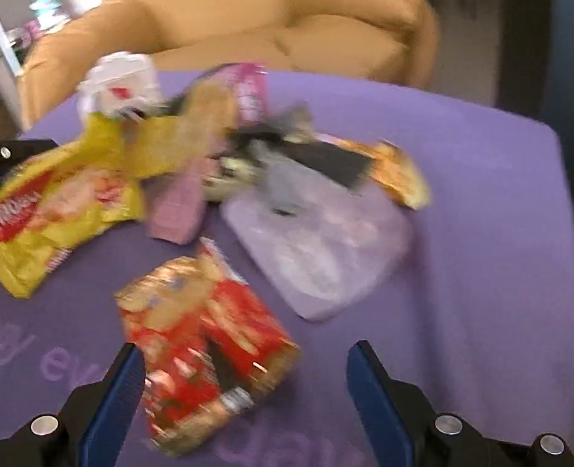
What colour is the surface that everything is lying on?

Purple

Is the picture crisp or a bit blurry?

A bit blurry

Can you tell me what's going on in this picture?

Crumpled wrappers and bits of plastic are scattered on a flat surface, with dark gripper fingers reaching in from the edge of the view.

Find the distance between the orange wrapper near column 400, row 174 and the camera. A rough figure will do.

207 millimetres

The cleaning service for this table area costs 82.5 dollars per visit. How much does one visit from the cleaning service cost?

One visit costs 82.5 dollars.

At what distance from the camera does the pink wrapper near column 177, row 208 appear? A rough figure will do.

215 millimetres

